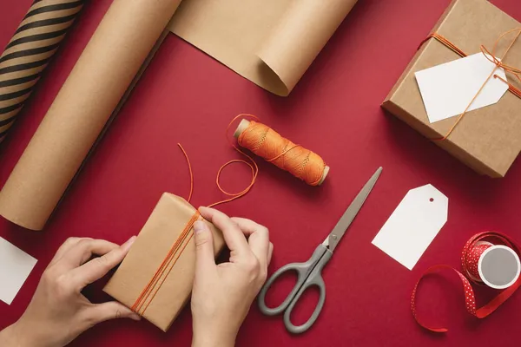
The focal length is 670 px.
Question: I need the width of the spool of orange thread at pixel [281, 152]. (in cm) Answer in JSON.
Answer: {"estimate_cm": 3.1}

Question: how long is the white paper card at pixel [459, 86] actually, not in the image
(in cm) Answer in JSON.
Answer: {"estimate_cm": 9.4}

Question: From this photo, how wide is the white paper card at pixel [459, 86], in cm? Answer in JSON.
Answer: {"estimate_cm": 5.5}

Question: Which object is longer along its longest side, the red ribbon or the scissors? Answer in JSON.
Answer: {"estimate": "scissors"}

